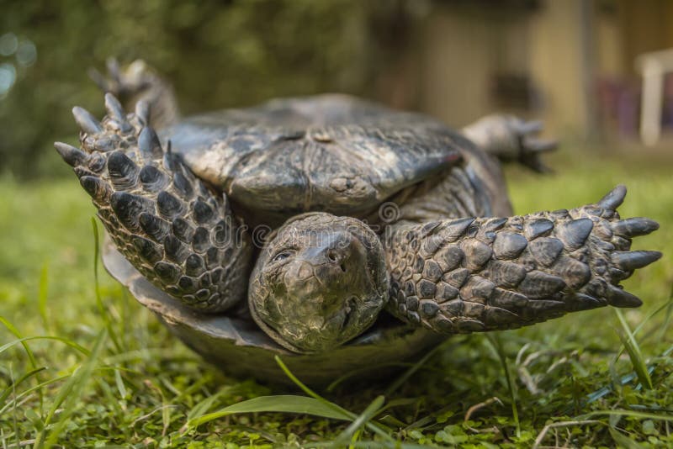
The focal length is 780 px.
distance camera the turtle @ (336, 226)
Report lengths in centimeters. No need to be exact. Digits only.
30
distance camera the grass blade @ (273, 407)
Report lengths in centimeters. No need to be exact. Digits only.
28
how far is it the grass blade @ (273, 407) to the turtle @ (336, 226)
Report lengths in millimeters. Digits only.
71
